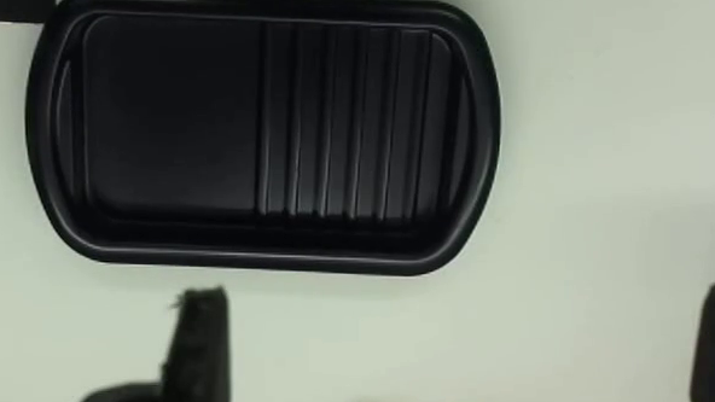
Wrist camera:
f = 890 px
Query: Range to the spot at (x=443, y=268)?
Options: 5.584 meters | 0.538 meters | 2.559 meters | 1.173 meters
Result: 0.538 meters
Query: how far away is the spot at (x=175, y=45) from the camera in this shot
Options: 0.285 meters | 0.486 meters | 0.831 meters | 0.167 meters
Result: 0.486 meters
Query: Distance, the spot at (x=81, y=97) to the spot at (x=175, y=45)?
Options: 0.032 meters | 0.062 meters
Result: 0.062 meters
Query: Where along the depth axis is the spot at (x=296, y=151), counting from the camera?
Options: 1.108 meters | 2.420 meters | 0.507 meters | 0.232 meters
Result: 0.507 meters
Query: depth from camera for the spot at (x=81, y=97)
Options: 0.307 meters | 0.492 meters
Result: 0.492 meters
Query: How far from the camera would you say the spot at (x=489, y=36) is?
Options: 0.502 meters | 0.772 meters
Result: 0.502 meters
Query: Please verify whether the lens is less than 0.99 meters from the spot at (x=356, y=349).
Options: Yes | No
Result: Yes
